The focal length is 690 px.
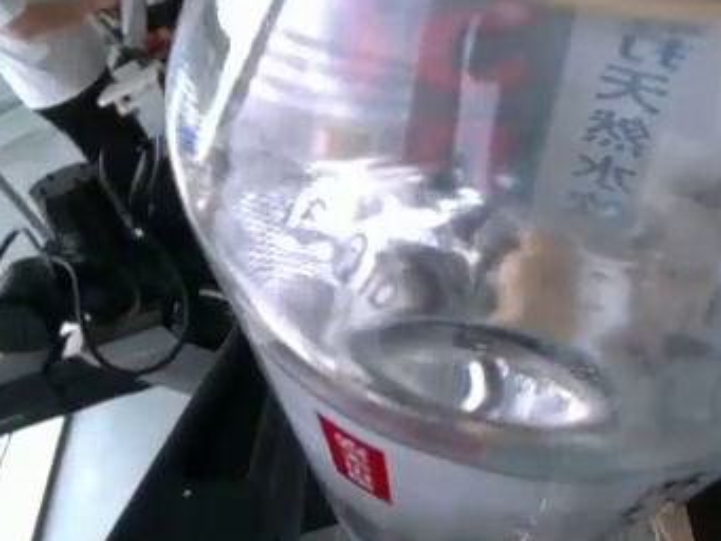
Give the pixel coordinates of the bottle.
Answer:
[590,241]

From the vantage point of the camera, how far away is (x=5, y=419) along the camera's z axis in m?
0.600

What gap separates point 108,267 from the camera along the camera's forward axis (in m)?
0.565

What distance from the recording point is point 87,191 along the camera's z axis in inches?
21.72

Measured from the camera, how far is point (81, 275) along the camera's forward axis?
0.561 m

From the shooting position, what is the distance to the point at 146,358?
589 mm
